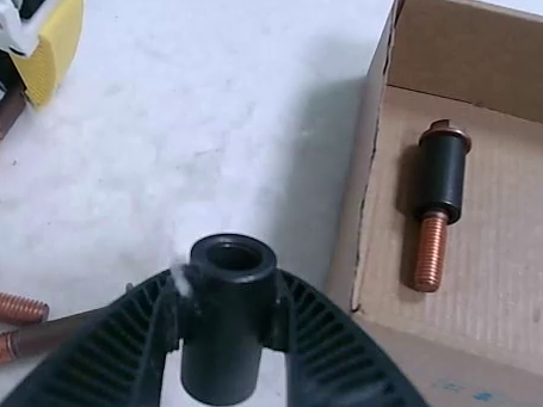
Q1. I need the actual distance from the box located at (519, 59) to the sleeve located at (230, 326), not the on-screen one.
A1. 17.9 cm.

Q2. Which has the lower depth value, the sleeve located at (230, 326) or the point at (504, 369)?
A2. The sleeve located at (230, 326).

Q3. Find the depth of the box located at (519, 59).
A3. 22.8 cm.

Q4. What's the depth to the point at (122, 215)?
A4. 20.4 cm.

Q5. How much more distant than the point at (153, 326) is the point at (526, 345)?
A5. 9.3 cm.

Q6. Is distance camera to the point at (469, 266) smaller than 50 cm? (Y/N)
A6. Y.

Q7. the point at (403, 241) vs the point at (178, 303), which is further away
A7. The point at (403, 241).

